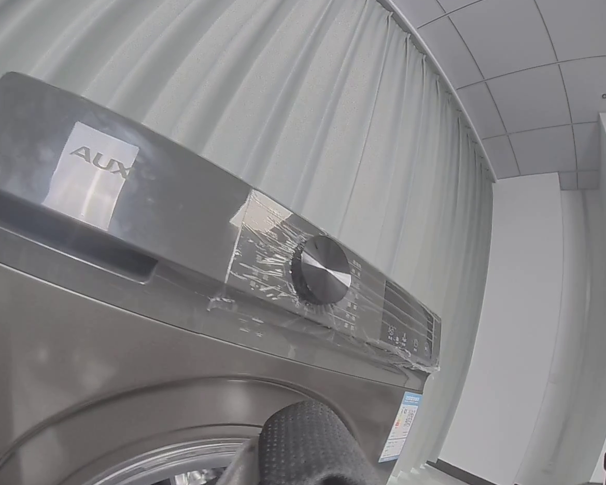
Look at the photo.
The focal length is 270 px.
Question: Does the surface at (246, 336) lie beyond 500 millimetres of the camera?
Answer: No

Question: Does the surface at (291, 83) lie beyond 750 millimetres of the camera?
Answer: Yes

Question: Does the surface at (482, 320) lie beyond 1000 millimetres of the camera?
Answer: Yes

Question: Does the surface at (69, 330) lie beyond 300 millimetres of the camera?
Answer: No

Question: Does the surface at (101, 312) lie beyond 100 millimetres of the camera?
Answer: Yes

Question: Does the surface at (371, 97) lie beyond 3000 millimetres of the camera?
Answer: No

